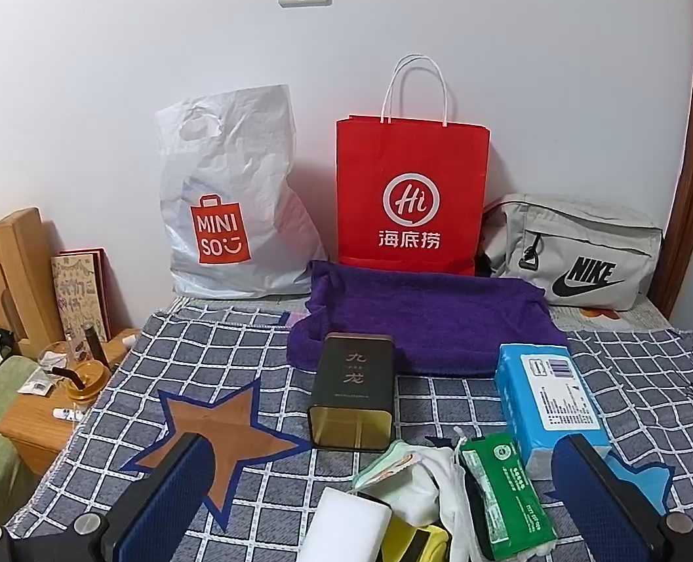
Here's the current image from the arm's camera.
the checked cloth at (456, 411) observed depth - 42.1 centimeters
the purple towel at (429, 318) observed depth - 58.8 centimeters
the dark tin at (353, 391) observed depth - 36.8 centimeters
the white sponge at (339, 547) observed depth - 23.3 centimeters
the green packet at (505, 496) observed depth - 28.4 centimeters
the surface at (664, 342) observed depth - 52.4 centimeters
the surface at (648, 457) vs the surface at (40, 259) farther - the surface at (40, 259)
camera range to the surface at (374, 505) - 25.1 centimeters
